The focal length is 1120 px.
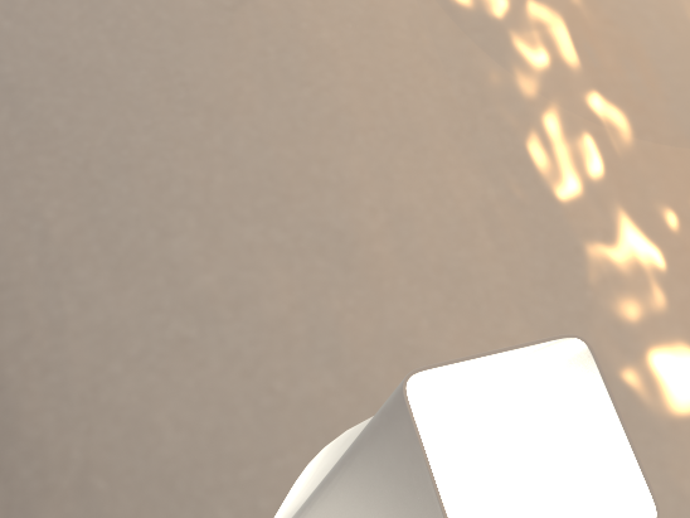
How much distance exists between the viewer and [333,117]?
2.80 meters

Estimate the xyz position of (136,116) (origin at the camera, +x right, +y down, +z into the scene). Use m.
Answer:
(-0.51, -0.35, 2.71)

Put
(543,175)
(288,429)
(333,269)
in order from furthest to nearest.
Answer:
(543,175) → (333,269) → (288,429)

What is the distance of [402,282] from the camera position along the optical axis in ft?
8.61

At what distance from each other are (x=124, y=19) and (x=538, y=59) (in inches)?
43.0

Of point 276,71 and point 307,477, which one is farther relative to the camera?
point 276,71

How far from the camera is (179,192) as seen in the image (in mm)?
2636

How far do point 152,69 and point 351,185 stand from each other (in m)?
0.58

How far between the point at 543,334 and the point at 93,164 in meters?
1.13

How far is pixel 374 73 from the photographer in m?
2.88

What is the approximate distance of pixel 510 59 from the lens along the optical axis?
117 inches

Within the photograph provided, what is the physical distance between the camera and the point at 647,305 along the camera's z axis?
2.70 m

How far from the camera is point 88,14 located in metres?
2.82

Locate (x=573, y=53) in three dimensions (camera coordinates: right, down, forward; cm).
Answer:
(61, -55, 301)

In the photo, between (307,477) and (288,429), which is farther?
(288,429)

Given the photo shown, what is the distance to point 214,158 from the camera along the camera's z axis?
8.84ft

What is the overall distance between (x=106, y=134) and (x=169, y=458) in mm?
817

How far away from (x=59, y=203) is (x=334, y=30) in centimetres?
86

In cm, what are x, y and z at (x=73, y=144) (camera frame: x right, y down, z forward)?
(-65, -28, 265)

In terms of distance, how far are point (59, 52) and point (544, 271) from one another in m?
1.31

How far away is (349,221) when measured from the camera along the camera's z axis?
2.67 meters

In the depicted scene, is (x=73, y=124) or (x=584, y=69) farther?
(x=584, y=69)

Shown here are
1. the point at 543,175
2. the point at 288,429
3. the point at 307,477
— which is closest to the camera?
the point at 307,477
